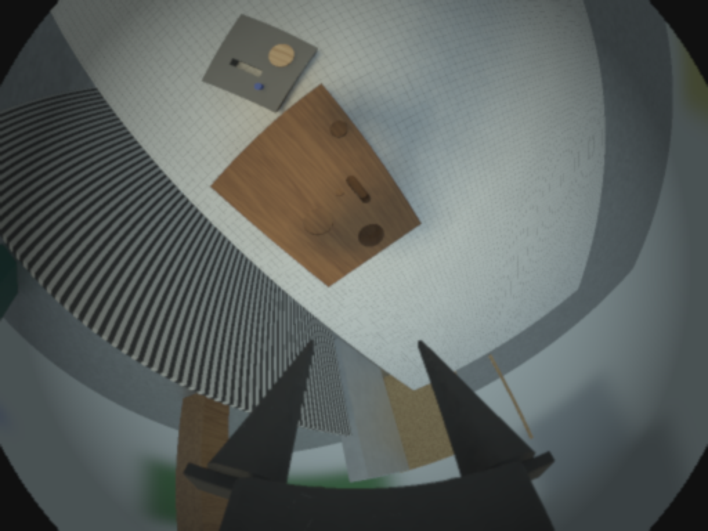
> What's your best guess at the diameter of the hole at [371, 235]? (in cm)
3.6 cm
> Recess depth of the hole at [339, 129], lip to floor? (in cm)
0.9 cm
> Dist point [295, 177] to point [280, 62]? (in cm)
13.4 cm
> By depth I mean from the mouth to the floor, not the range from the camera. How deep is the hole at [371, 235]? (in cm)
2.9 cm
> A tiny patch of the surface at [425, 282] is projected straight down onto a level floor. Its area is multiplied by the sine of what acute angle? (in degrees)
90°
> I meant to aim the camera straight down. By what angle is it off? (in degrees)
40°
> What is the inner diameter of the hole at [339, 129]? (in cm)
1.9 cm
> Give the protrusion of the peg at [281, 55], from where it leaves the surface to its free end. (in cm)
0.9 cm
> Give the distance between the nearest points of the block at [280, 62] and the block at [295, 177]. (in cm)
0.6 cm
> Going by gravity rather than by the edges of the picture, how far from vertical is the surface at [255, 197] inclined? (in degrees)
90°
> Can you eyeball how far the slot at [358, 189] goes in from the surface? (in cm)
1.9 cm
